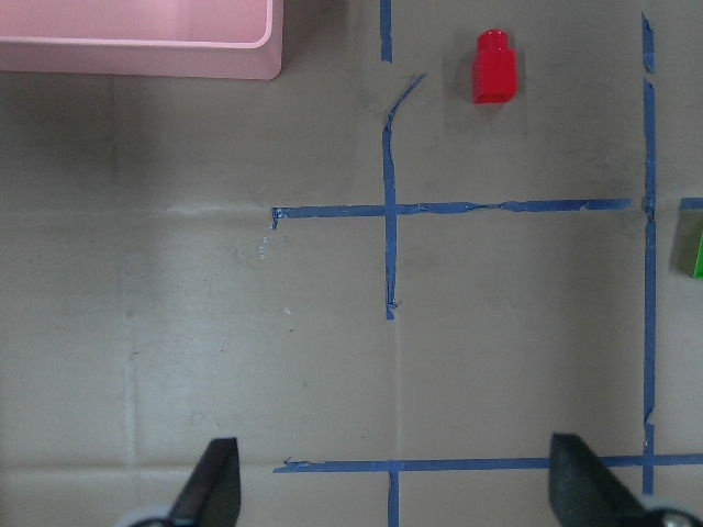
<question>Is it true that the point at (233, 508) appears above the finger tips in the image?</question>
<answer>No.</answer>
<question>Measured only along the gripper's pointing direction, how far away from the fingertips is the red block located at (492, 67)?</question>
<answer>293 millimetres.</answer>
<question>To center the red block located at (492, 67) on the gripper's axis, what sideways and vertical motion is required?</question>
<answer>106 millimetres right, 200 millimetres up.</answer>
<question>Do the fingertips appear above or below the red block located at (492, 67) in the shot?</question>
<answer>Below.</answer>
